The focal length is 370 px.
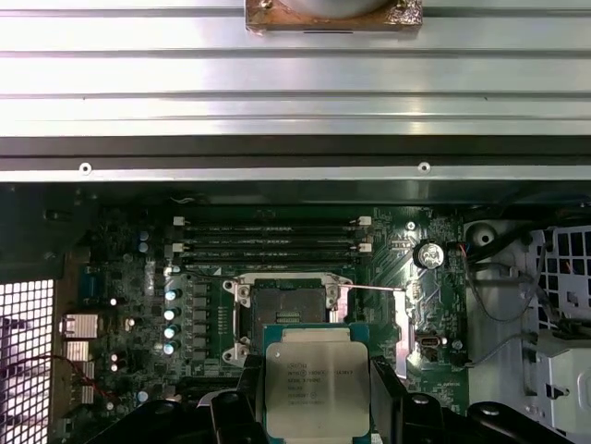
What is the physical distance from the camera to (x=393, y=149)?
0.480 feet

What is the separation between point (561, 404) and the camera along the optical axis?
20.8 cm

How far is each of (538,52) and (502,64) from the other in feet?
0.114

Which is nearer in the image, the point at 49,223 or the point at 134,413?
the point at 134,413

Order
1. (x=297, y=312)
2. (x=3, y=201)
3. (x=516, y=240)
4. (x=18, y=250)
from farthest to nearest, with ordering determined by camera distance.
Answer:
1. (x=516, y=240)
2. (x=297, y=312)
3. (x=18, y=250)
4. (x=3, y=201)

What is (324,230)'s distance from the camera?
0.959ft

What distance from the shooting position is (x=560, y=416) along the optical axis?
20.7 cm

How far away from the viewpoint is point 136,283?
29.1 centimetres

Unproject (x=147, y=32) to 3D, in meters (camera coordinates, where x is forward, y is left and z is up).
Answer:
(0.323, 0.133, 0.173)

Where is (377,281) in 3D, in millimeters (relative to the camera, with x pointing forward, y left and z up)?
(292, -65, -44)

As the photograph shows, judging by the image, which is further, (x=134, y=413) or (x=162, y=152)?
(x=162, y=152)

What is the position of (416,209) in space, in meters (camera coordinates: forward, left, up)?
(0.297, -0.098, 0.014)

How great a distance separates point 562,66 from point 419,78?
13.0cm

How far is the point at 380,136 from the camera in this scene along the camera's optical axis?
0.147 m

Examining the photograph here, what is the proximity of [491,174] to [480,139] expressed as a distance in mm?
15

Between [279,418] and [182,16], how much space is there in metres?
0.334

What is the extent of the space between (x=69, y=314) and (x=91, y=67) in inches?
8.42

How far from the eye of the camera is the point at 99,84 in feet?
1.050

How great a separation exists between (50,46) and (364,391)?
0.378 metres

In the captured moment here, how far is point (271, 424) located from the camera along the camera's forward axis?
14.6cm

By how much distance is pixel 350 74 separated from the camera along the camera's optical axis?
0.325 m

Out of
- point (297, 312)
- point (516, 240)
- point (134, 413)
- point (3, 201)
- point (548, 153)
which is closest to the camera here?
point (134, 413)

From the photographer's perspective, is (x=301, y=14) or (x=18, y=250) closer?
(x=18, y=250)
